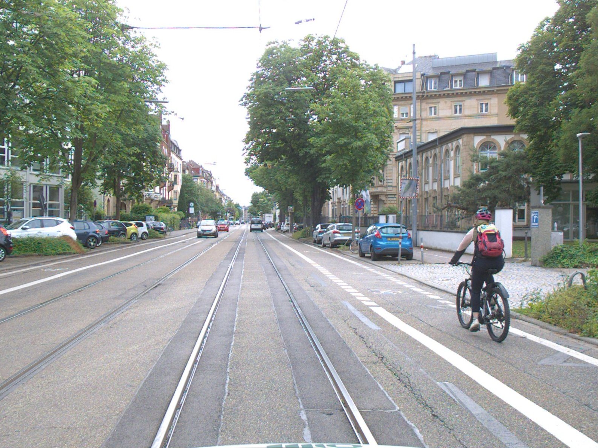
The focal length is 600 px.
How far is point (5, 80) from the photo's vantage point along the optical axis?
77.3ft

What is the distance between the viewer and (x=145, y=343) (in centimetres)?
733

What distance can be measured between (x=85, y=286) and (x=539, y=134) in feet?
102

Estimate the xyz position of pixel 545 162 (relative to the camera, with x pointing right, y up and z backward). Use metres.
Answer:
(14.19, 3.40, -35.14)

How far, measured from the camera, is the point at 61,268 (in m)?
19.0

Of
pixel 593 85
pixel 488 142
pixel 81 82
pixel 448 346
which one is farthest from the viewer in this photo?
pixel 488 142

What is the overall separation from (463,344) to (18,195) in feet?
134

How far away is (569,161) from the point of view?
33.2 m

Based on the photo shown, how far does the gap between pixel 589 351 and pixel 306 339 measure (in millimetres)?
3615

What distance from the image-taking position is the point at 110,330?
8.12m

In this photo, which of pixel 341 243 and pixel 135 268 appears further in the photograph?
pixel 341 243

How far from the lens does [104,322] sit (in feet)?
28.8

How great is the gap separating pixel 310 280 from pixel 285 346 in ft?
27.7

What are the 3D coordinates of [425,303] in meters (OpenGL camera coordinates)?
(2.49, -1.49, -11.95)

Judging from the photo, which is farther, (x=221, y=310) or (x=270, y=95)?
(x=270, y=95)

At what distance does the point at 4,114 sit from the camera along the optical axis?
2344 cm

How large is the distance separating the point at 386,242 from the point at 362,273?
6328 millimetres

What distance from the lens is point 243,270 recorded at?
18.5 meters

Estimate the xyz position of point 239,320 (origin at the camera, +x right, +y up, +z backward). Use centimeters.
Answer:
(-90, -140, -912)

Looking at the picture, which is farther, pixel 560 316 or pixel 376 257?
pixel 376 257

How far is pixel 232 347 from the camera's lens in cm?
726

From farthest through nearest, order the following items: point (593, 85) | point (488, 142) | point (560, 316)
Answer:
1. point (488, 142)
2. point (593, 85)
3. point (560, 316)

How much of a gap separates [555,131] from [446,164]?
16.1 metres
